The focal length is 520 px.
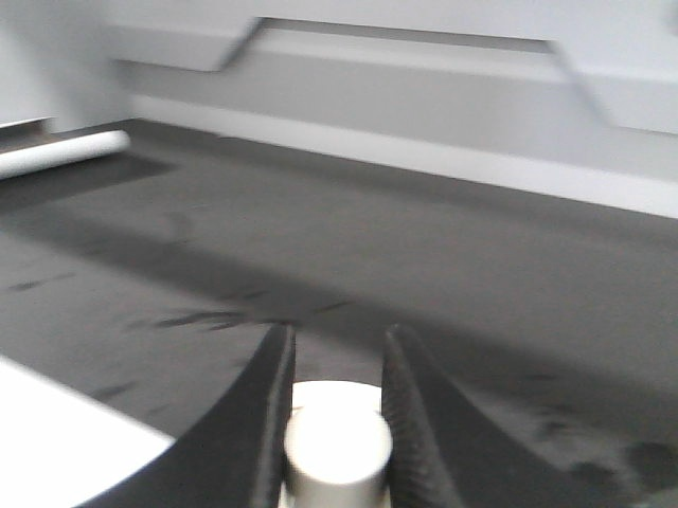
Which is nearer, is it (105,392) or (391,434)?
(391,434)

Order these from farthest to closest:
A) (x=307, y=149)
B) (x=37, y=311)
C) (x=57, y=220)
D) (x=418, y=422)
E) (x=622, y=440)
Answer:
(x=307, y=149) → (x=57, y=220) → (x=37, y=311) → (x=622, y=440) → (x=418, y=422)

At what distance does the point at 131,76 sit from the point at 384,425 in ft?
4.004

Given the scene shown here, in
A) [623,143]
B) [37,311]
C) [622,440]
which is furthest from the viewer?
[623,143]

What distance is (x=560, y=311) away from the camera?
52.3 cm

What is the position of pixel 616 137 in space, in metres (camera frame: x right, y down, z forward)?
(0.406, -0.149, 0.788)

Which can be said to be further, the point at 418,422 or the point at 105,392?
the point at 105,392

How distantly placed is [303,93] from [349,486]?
3.148ft

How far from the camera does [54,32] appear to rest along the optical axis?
965mm

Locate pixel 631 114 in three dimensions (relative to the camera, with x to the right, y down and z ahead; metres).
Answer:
(0.411, -0.174, 0.754)

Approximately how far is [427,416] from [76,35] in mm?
1144

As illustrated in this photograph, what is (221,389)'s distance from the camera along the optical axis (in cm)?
38.7

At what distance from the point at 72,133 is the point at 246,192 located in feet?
1.552

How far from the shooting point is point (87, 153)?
0.859m

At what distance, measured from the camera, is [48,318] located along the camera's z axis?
17.94 inches

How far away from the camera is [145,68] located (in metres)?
1.130

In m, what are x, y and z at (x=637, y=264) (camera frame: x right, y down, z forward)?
(0.355, 0.034, 0.639)

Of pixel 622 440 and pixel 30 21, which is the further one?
pixel 30 21

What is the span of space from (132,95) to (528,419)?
3.590 feet

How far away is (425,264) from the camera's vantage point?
600 mm

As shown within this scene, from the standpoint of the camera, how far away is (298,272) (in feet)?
1.844

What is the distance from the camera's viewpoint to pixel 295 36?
3.124 feet

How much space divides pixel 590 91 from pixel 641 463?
0.577m
